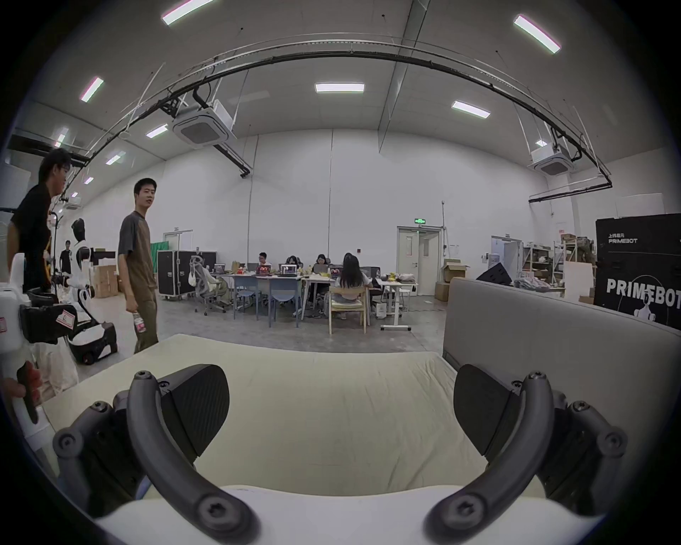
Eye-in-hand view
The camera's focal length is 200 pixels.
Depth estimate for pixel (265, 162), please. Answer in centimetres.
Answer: 588.1 cm
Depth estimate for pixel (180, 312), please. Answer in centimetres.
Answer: 335.3 cm
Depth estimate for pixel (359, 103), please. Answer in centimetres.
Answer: 442.1 cm
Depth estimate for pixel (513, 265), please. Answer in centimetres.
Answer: 625.0 cm
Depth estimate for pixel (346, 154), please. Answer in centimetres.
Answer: 585.4 cm
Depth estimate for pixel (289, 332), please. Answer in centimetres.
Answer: 290.1 cm
